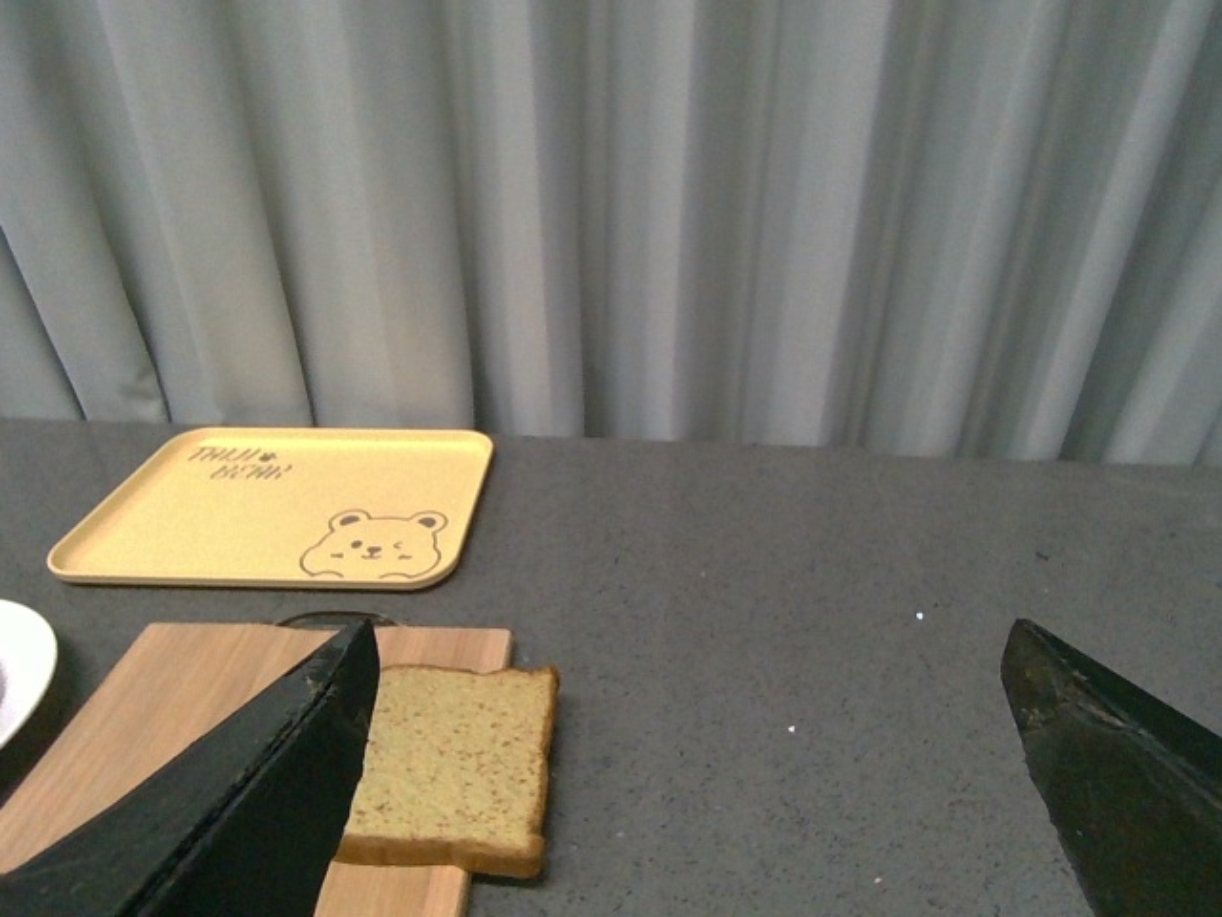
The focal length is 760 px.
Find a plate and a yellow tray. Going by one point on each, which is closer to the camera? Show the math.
Plate: pixel (27, 639), depth ≈ 46.5 cm
Yellow tray: pixel (231, 505), depth ≈ 64.3 cm
Compare the depths: 46.5 < 64.3
Closer to the camera: plate
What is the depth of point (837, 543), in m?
0.599
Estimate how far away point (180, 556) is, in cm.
58.3
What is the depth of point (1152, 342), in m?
0.674
